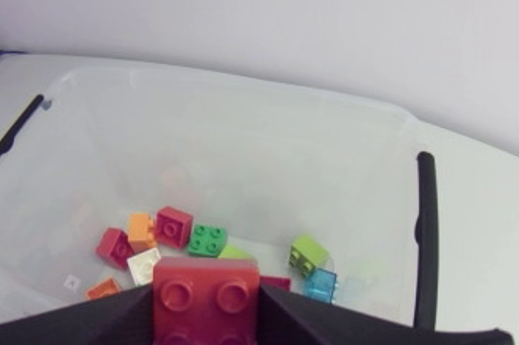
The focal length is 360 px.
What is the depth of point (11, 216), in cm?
23.9
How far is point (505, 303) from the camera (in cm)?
27.4
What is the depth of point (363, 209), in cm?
26.3
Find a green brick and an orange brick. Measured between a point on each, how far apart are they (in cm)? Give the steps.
Green brick: pixel (208, 241), depth ≈ 34.3 cm
Orange brick: pixel (141, 224), depth ≈ 34.8 cm
Gap across the image ≈ 6.9 cm
Depth gap = 34.8 − 34.3 = 0.5 cm
Distance = √(gap across the image² + depth gap²) = √(6.9² + 0.5²) = 6.9 cm
